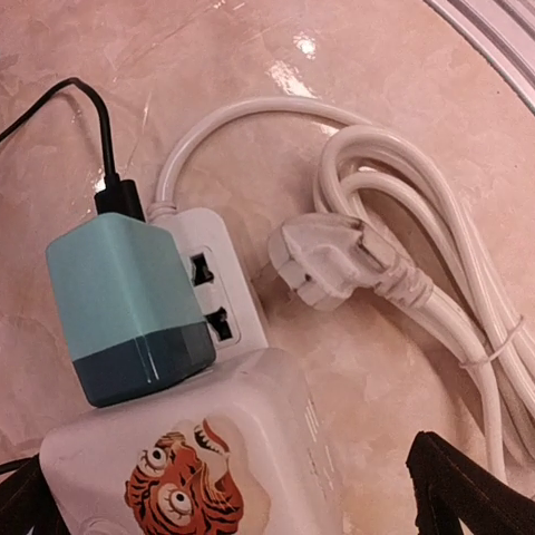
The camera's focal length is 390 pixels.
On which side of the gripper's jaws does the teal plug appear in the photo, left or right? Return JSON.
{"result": "left"}
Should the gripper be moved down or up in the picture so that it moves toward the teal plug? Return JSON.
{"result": "up"}
